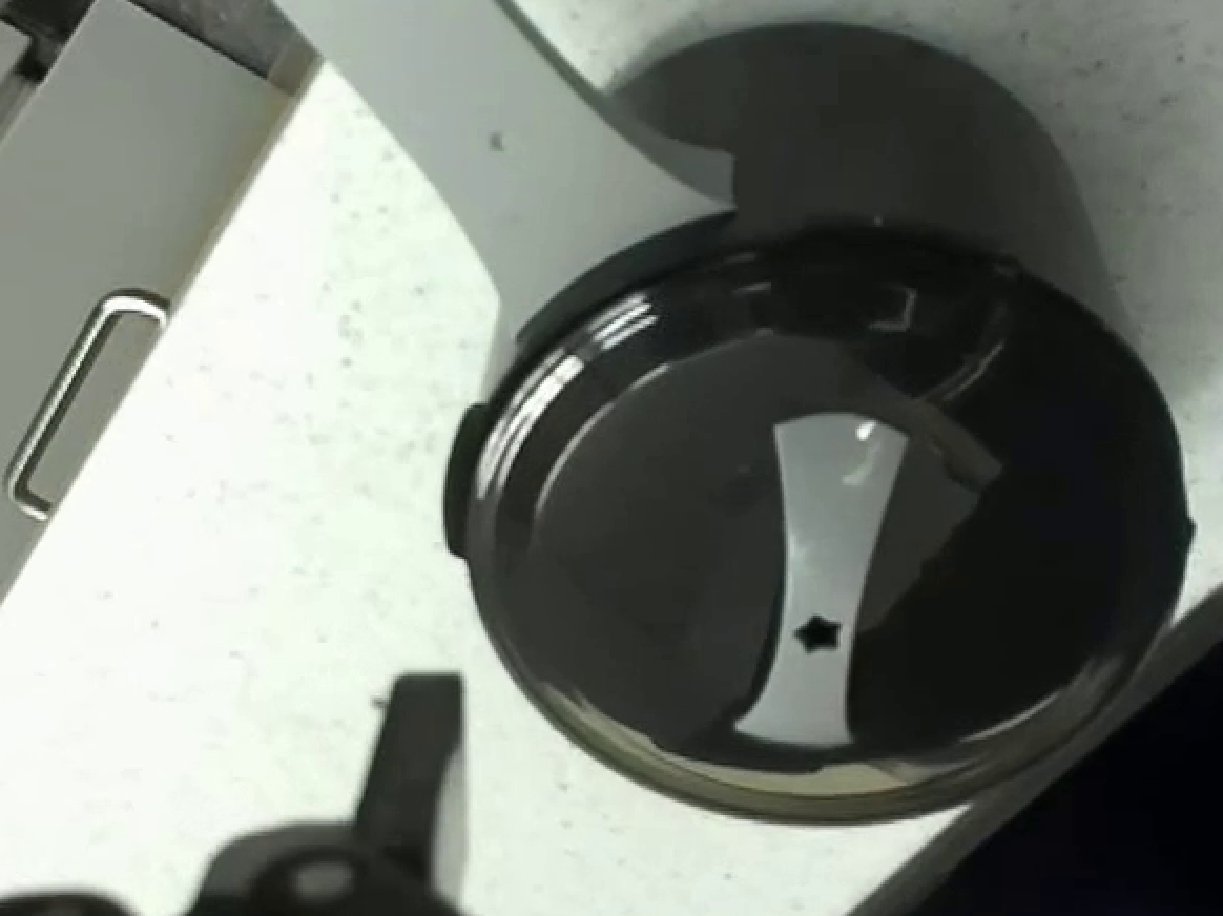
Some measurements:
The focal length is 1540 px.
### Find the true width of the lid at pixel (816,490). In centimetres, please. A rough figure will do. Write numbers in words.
Eleven centimetres.

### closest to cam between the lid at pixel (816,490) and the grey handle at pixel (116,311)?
The lid.

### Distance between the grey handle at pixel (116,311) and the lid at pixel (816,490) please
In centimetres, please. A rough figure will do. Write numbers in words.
Twenty-nine centimetres.

